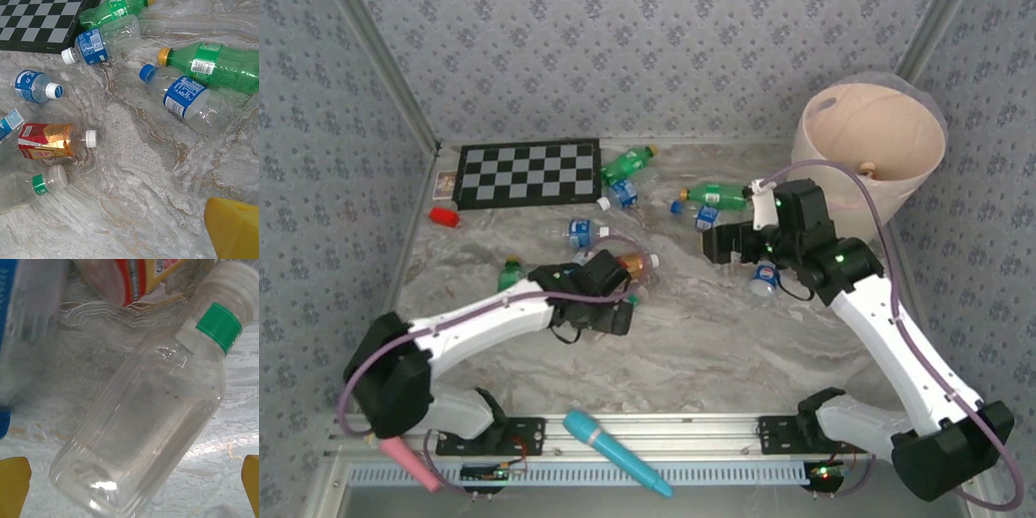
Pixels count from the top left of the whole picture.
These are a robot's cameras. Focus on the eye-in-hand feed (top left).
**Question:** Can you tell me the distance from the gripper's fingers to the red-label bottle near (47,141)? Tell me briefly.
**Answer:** The gap from the gripper tips to the red-label bottle near (47,141) is around 26.9 centimetres.

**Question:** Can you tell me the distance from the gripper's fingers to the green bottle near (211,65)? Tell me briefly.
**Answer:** The gap from the gripper tips to the green bottle near (211,65) is around 30.4 centimetres.

